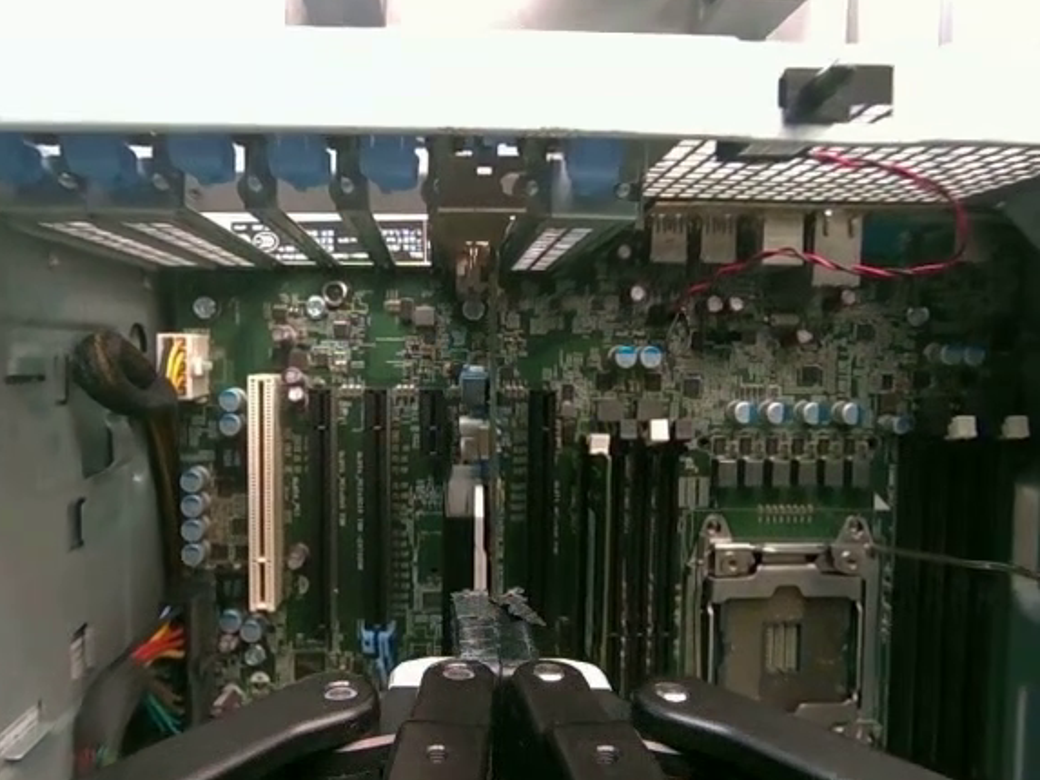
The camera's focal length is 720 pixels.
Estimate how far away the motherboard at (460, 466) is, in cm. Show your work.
True size ~ 27.4 cm
Edges: (181, 455), (897, 484)
Apparent size = sqrt((897 - 181)**2 + (484 - 455)**2) = 717 px
Distance = focal length * true size / apparent size = 720 * 27.4 / 717 = 27.5 cm
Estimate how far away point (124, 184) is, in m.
0.15
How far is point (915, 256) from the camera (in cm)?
26.8
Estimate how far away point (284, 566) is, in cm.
26.8
